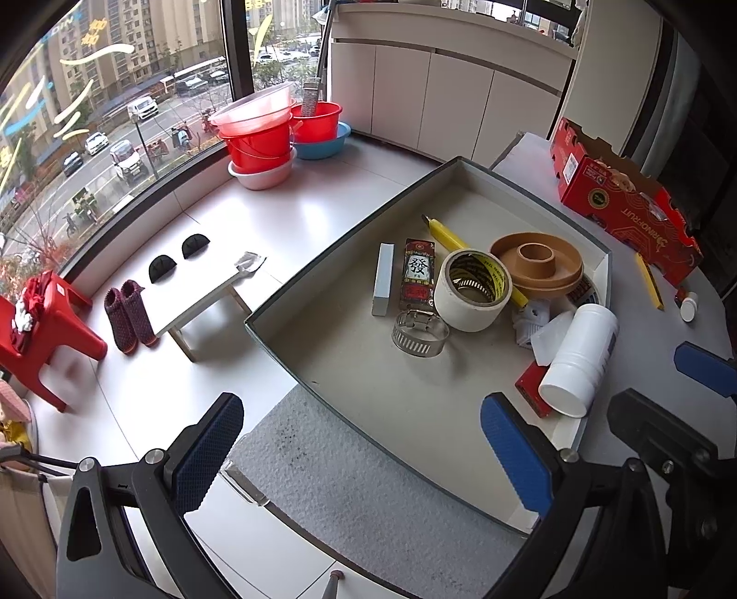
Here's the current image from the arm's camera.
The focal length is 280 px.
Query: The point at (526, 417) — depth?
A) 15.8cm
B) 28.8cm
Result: A
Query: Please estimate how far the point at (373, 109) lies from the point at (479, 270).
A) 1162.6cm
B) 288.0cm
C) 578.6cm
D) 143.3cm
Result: D
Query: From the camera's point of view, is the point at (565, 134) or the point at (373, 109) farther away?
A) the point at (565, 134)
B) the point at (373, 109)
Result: B
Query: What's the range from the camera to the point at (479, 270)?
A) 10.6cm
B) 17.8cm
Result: B
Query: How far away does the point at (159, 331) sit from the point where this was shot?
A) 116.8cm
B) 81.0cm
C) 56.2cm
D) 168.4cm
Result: C
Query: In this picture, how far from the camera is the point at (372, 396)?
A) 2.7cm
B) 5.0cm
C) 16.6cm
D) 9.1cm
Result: C
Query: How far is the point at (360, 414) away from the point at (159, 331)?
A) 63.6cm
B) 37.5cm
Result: A
